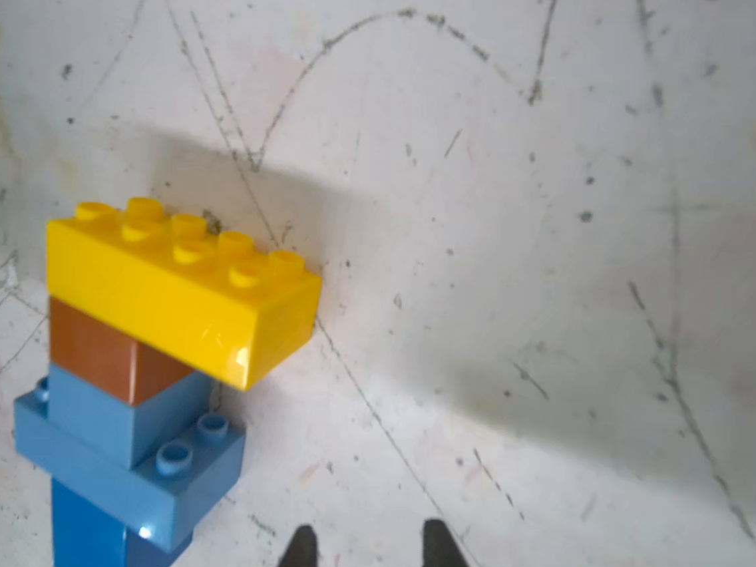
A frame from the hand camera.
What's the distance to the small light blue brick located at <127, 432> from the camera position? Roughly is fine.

12 cm

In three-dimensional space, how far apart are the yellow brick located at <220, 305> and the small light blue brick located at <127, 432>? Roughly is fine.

5 cm

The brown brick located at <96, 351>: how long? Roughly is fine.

3 cm

